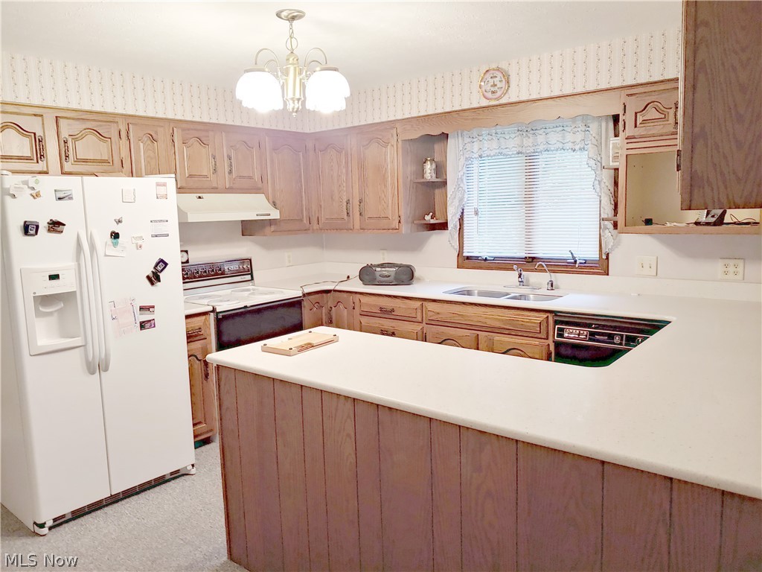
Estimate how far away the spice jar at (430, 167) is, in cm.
411.9
